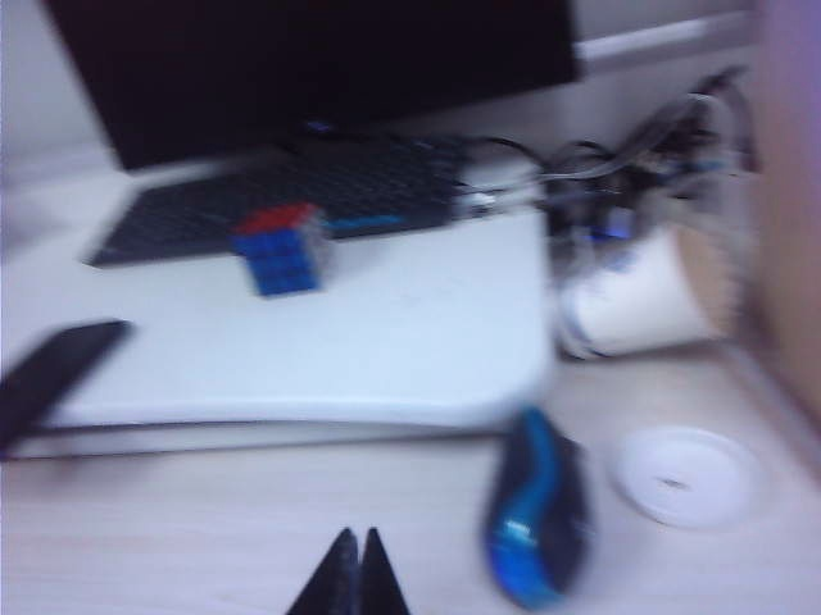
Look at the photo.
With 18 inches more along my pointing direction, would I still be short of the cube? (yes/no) No
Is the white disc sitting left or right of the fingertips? Confirmed: right.
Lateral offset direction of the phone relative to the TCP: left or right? Easy: left.
